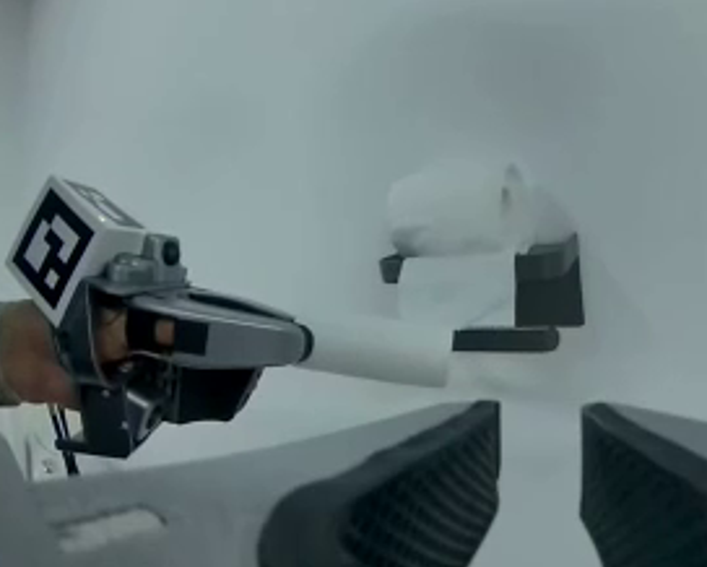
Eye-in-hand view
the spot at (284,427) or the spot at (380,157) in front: spot at (380,157)
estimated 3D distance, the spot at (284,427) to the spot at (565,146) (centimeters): 64.2
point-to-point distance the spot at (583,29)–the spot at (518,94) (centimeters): 9.6
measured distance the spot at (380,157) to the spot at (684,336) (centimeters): 39.8
